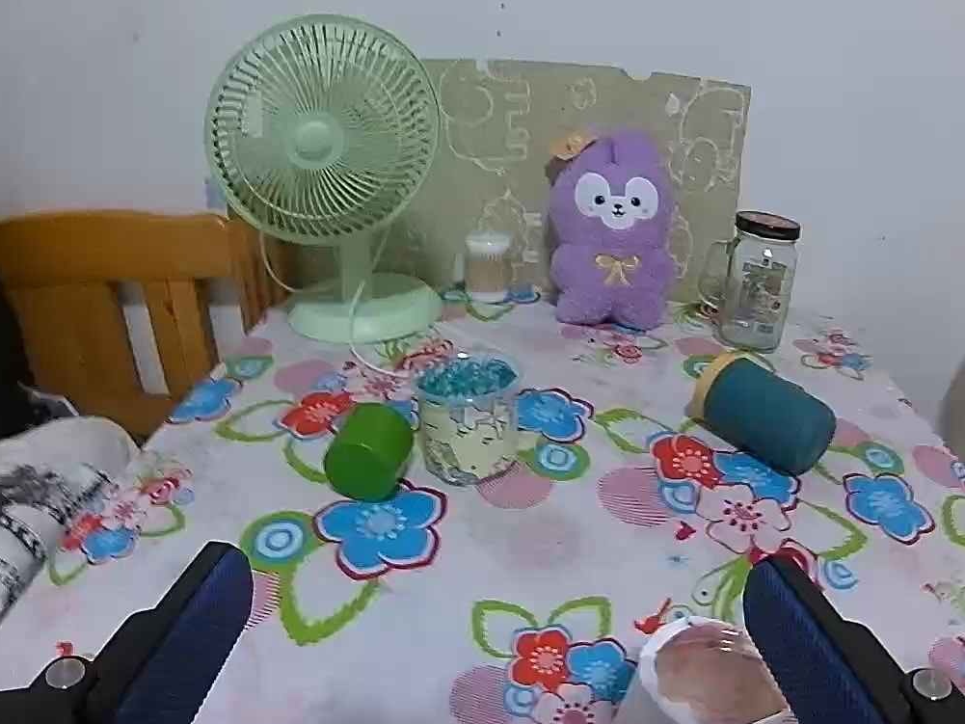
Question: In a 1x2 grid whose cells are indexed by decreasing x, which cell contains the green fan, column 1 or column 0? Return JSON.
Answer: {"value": "column 1"}

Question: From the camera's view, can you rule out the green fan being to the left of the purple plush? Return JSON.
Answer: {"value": "no"}

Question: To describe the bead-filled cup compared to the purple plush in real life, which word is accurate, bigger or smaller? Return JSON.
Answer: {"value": "smaller"}

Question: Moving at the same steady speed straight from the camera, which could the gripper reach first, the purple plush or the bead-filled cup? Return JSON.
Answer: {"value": "the bead-filled cup"}

